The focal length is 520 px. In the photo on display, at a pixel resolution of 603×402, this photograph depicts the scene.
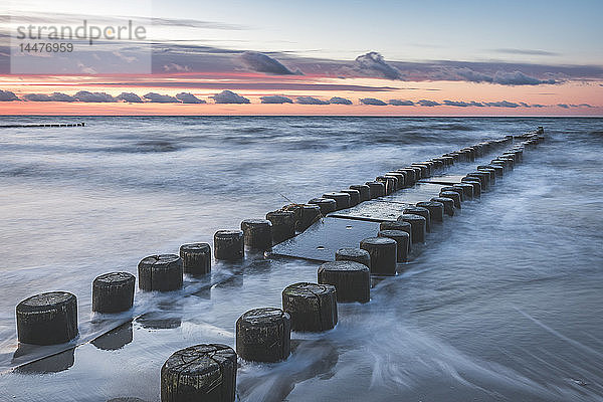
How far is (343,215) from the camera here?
673cm

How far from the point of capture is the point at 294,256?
5.15 m

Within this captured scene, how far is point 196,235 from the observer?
7043mm

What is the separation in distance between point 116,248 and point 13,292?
168cm

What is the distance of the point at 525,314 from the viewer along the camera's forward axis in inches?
155

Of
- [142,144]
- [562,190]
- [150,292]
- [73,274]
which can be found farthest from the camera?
[142,144]

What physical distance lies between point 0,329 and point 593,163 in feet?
64.1

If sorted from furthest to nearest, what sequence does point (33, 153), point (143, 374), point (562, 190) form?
point (33, 153) → point (562, 190) → point (143, 374)

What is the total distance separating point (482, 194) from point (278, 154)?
1518cm

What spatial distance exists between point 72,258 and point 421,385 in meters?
4.43

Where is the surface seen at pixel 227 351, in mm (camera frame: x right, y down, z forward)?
(-342, 696, 2426)

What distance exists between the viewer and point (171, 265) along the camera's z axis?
13.4 ft

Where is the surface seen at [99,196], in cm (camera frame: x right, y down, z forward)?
(-418, -9, 1087)

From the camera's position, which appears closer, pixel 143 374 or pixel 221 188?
pixel 143 374

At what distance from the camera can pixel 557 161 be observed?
1845 cm

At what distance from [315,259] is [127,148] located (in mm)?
25240

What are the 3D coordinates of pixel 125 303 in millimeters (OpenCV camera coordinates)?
(-1249, 723, 3711)

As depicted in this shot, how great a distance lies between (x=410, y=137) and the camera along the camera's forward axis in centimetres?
4034

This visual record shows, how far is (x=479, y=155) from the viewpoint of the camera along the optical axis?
17781 millimetres

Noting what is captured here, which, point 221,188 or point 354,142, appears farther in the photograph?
point 354,142

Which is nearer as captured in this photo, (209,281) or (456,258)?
(209,281)

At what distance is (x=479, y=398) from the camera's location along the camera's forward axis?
9.02 feet

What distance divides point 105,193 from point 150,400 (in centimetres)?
952
